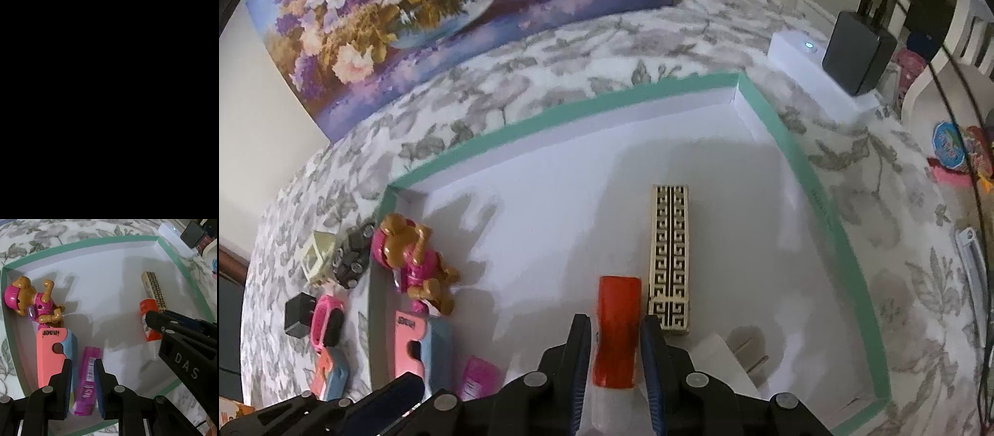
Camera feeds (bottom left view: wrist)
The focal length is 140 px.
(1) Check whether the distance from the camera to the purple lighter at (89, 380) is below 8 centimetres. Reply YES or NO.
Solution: NO
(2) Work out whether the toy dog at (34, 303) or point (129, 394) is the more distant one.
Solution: the toy dog at (34, 303)
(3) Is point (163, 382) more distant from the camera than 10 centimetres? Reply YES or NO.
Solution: YES
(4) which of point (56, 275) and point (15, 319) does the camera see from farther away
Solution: point (56, 275)
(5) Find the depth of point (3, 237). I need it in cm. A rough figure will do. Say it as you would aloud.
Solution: nineteen centimetres
